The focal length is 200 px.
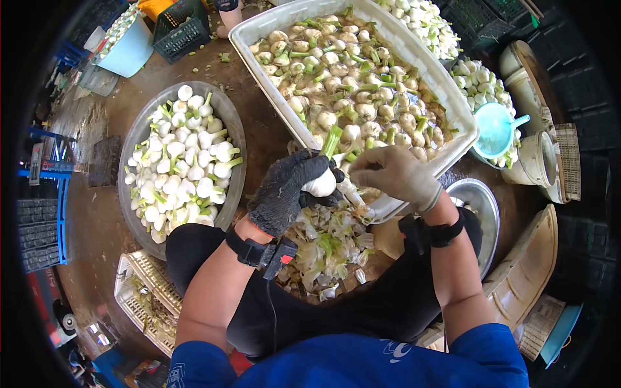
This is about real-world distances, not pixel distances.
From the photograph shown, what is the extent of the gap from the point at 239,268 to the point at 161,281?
0.639 metres

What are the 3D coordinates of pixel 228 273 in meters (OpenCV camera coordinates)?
(-0.127, 0.101, 0.239)

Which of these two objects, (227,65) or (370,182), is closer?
(370,182)

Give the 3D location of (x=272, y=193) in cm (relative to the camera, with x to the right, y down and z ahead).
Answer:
(-5.7, -0.9, 23.2)

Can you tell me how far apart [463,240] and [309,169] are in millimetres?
246

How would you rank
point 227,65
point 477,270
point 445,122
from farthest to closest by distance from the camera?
1. point 227,65
2. point 445,122
3. point 477,270

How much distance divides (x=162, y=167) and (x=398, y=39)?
0.888 metres

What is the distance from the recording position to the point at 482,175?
83.0cm

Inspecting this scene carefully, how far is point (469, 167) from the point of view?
32.54 inches

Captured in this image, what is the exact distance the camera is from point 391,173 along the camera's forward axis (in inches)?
10.22

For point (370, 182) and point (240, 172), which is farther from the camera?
point (240, 172)

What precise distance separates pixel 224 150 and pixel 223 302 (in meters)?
0.425

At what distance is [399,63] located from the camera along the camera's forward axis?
1.698 feet

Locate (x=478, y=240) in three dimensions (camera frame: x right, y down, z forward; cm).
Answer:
(30.5, 7.7, 28.7)

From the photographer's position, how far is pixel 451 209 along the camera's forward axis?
23.4cm

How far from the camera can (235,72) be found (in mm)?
727

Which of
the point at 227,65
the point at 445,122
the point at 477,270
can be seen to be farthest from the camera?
the point at 227,65

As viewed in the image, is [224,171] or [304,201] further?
[224,171]

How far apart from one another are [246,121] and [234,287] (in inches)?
26.73

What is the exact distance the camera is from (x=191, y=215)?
53.8 centimetres

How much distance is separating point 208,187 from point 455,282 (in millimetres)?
640

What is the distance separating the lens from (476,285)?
220 millimetres

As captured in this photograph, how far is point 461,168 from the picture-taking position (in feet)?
2.717
